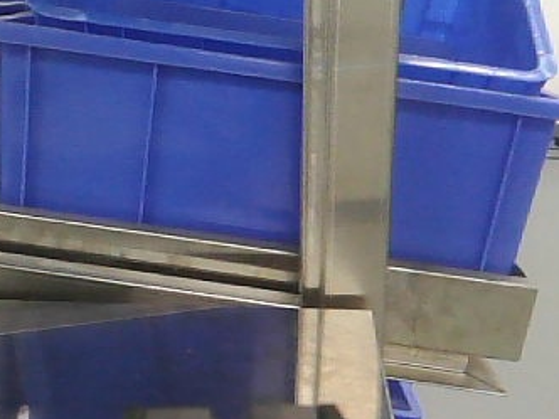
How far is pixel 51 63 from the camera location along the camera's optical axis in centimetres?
64.4

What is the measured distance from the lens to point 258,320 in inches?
23.33

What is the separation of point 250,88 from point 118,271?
177 mm

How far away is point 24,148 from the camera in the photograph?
0.662 meters

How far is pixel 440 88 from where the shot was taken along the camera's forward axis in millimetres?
624

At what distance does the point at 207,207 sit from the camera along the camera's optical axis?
67.4 cm

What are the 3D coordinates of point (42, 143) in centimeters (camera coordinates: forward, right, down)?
(66.4, -19.0, -5.3)

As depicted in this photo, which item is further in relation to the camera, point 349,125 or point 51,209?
point 51,209

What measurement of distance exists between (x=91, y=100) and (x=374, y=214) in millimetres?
240

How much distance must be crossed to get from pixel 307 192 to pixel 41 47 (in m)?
0.236

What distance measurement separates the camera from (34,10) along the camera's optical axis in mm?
630

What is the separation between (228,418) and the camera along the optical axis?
1.518 ft

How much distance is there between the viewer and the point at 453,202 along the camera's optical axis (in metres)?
0.659

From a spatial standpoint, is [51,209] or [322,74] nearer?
[322,74]

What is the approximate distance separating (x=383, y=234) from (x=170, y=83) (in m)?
0.202

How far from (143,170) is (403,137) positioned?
0.206 meters

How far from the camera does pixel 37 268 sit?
631 mm

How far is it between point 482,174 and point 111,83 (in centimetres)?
29.5

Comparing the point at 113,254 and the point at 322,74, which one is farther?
the point at 113,254

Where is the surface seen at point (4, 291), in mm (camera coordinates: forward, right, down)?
(626, -211, 63)

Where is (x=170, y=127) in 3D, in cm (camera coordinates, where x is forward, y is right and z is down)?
(65.7, -8.6, -6.5)
